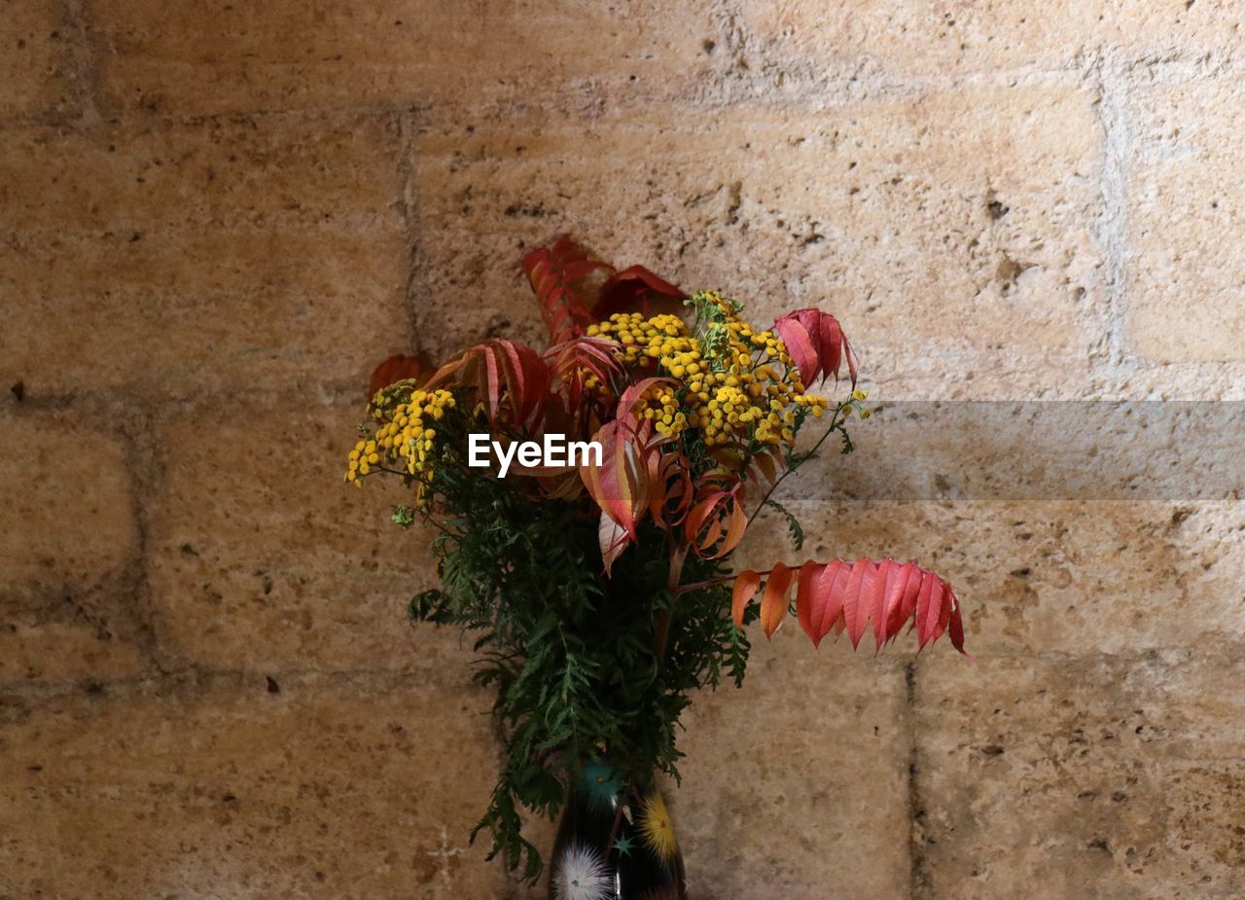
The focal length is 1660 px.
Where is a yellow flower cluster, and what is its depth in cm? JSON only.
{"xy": [715, 378], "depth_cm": 114.8}
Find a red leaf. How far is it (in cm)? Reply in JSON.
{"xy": [871, 601], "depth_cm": 114.3}
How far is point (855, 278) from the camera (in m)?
1.431
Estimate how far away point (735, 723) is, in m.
1.463
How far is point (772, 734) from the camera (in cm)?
146.2
